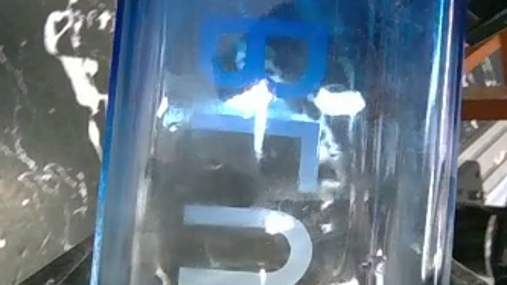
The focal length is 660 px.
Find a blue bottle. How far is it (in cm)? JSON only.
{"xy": [271, 282], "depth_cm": 11.0}
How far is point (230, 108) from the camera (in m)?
0.113
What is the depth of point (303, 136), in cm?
11.4
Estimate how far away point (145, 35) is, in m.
0.113
